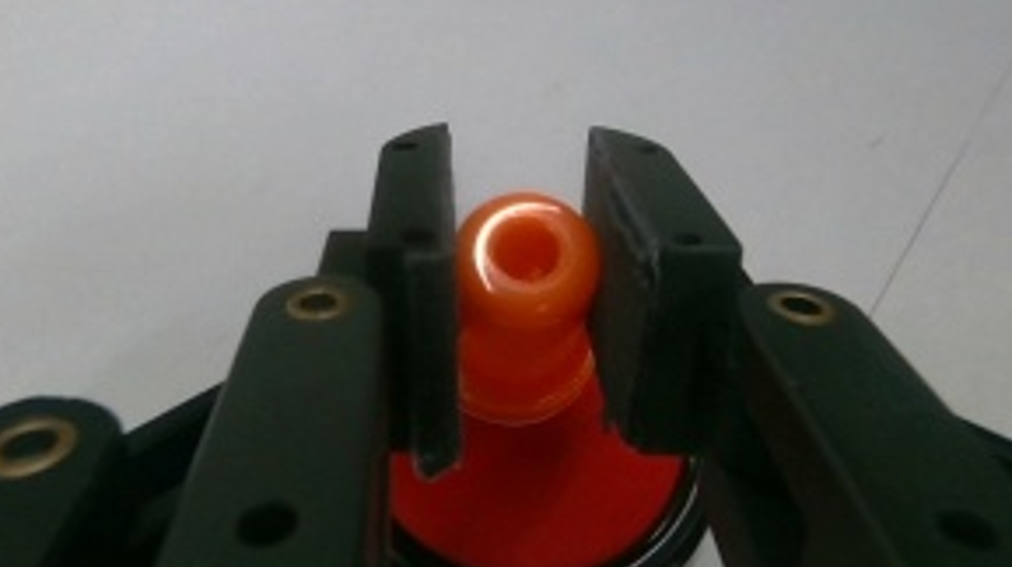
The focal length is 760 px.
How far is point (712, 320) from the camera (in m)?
0.08
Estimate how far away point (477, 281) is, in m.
0.10
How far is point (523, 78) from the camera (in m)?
0.19
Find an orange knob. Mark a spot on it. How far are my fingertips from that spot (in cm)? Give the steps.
Where the fingertips would meet: at (499, 233), depth ≈ 10.8 cm
Orange knob: at (523, 253), depth ≈ 10.1 cm
Ahead = object depth − fingertip depth = 10.1 − 10.8 = -0.7 cm
Right of the fingertips ≈ 0.3 cm
Down from the fingertips ≈ 0.3 cm
Total distance = √(ahead² + right² + down²) = √((-0.7)² + 0.3² + 0.3²) = 0.8 cm
